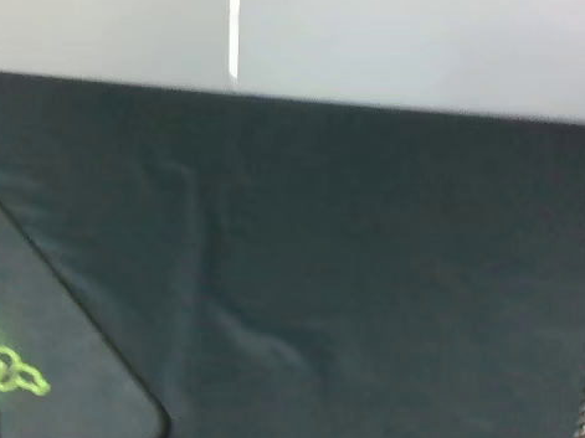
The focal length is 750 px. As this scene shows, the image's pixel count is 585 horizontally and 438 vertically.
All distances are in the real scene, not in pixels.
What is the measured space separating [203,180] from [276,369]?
0.193m

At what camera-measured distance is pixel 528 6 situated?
2.020 ft

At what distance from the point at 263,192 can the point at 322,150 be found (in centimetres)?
7.6

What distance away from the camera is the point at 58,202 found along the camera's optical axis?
0.565 metres

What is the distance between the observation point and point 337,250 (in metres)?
0.544

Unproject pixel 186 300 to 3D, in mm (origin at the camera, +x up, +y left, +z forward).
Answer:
(-55, 71, 498)

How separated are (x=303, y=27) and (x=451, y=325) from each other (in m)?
0.288

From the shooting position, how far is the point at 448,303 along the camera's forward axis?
51.2 centimetres

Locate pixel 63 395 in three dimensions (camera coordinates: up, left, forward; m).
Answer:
(-0.104, 0.135, 0.435)

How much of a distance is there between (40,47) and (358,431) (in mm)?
454

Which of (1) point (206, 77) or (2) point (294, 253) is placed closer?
(2) point (294, 253)

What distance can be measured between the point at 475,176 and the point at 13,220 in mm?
363

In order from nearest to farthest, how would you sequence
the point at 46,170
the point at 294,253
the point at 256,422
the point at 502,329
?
1. the point at 256,422
2. the point at 502,329
3. the point at 294,253
4. the point at 46,170

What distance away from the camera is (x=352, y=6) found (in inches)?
24.59

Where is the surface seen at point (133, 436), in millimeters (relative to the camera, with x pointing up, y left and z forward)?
(-123, 90, 418)

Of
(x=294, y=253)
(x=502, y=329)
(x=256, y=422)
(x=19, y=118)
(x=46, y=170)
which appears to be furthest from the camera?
(x=19, y=118)

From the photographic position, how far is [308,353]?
472 millimetres

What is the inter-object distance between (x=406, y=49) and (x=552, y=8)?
0.380ft

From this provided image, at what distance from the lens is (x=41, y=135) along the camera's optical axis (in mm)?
628

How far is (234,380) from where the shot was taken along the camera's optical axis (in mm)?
453

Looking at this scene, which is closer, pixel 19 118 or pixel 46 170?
pixel 46 170

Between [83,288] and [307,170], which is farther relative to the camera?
[307,170]

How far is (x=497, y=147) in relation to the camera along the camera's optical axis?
2.138 feet
